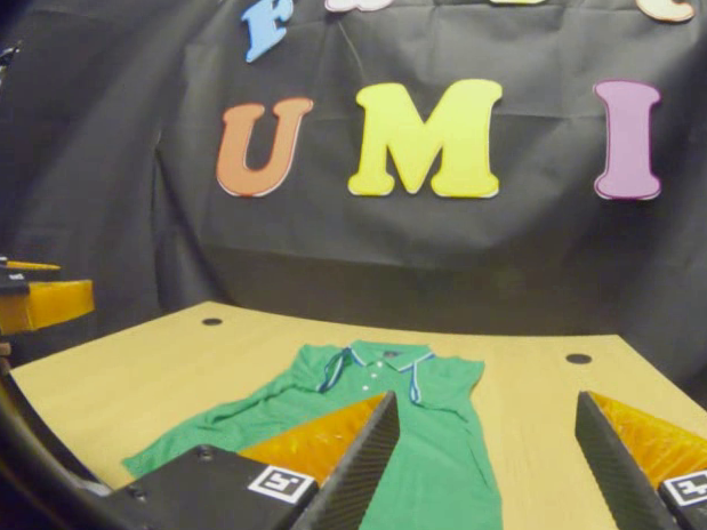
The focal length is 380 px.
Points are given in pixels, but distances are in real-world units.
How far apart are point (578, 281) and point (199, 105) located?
4.130 ft

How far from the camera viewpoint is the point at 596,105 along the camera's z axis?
1.917 feet

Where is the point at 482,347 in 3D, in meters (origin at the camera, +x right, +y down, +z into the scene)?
(0.262, 0.204, 0.720)

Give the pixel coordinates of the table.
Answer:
(559, 500)

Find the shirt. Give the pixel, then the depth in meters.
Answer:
(433, 500), 0.318 meters

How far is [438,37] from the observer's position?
2.463 ft

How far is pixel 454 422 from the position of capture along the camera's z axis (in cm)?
46.8

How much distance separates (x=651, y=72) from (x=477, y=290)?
725 millimetres

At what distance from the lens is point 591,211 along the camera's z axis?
62.6 cm

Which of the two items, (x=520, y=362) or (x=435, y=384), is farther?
(x=520, y=362)

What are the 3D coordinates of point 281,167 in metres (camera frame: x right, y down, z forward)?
(-0.206, -0.279, 0.929)

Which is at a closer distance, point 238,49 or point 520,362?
point 520,362

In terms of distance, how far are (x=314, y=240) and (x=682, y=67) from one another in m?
1.02

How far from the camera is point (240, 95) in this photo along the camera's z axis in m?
0.99

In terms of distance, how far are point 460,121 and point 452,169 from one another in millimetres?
131

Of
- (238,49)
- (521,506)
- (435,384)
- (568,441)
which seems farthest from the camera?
(238,49)

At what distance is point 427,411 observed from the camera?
1.654ft

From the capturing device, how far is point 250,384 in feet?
1.96

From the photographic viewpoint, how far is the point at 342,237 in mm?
872
